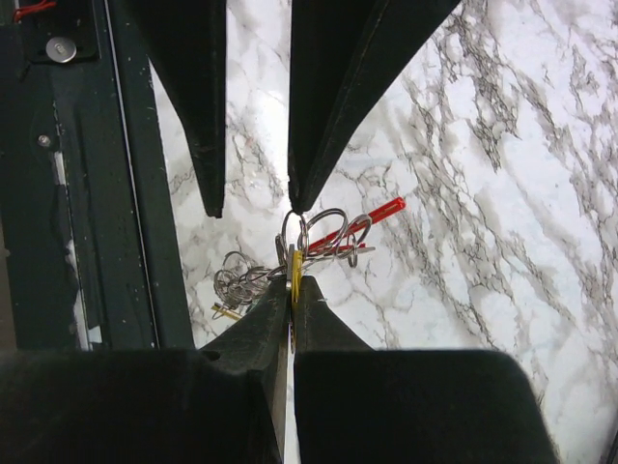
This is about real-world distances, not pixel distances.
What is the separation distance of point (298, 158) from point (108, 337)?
0.34 metres

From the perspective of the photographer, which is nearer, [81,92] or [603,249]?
[81,92]

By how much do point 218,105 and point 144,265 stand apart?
34.4 cm

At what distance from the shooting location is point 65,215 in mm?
381

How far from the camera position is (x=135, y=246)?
389 millimetres

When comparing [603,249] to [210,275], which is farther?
[603,249]

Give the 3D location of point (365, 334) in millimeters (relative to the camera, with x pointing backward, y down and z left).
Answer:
(-405, 108, -58)

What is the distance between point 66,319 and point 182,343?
0.11 meters

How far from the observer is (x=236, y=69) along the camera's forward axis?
1.411ft

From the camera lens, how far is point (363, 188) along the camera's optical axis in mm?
429

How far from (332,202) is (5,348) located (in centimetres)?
35.2

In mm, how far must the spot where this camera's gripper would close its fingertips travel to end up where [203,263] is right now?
267

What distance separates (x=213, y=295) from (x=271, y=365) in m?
0.33

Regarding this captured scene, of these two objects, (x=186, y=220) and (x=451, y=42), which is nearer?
(x=186, y=220)

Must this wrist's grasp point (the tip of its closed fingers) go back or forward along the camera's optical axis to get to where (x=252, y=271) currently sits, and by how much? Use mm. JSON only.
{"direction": "forward", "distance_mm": 247}

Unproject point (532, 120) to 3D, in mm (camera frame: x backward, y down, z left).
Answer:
(-472, -143, -278)

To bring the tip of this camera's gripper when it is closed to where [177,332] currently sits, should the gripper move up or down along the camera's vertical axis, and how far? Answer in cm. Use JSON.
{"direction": "down", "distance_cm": 8.0}

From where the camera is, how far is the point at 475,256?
0.43 m

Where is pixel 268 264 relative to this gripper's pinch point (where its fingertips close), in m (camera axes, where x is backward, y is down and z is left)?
(-0.254, 0.012, 0.039)

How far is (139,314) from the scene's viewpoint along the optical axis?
380 millimetres

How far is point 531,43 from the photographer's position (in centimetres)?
48.9

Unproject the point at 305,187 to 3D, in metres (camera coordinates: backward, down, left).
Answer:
(-0.118, -0.015, 0.002)

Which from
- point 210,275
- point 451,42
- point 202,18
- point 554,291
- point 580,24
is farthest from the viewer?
point 580,24

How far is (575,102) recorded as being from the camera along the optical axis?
1.590ft

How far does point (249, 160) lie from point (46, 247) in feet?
0.73

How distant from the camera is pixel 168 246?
39.4cm

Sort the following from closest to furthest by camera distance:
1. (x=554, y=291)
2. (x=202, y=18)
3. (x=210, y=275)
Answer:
(x=202, y=18) → (x=210, y=275) → (x=554, y=291)
